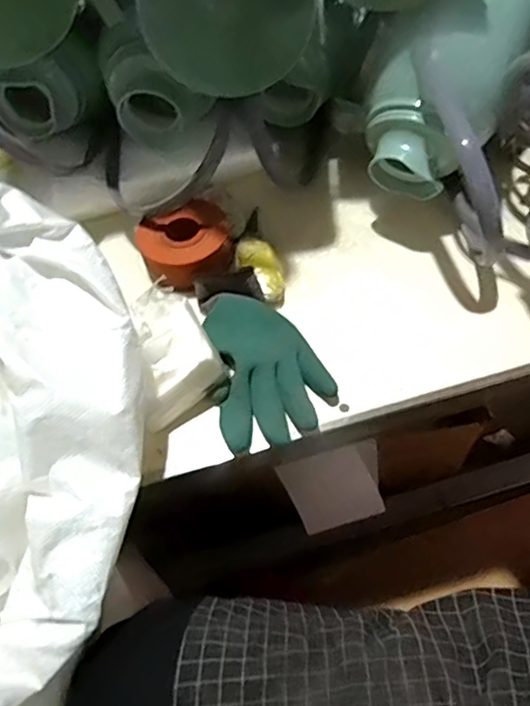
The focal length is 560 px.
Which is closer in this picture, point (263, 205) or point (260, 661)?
point (260, 661)

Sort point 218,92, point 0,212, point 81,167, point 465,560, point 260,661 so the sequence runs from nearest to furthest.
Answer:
1. point 260,661
2. point 0,212
3. point 218,92
4. point 81,167
5. point 465,560

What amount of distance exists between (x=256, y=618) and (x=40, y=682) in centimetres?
16.2

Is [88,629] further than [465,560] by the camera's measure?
No

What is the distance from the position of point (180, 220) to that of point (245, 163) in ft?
0.403

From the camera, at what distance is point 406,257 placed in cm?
62.7

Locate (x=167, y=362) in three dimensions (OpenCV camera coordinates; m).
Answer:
(-0.089, 0.008, 0.515)

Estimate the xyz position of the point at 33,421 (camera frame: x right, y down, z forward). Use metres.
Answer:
(-0.173, 0.051, 0.421)

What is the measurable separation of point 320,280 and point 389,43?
0.300m

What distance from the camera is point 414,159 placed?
1.847 feet

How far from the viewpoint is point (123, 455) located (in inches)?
17.27

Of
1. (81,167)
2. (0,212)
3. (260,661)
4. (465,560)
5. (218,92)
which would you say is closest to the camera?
(260,661)

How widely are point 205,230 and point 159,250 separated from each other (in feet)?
0.173

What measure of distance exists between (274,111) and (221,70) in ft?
0.340

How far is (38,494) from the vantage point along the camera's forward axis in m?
0.429

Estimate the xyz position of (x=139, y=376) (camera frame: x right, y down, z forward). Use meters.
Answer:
(-0.101, 0.019, 0.455)

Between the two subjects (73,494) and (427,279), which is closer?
(73,494)

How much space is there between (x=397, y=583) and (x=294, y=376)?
60.5 cm

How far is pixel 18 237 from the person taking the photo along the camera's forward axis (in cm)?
46.5

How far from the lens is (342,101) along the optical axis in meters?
0.654

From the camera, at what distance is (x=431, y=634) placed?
424mm

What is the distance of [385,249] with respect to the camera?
2.074ft

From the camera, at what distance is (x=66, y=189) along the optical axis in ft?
2.147
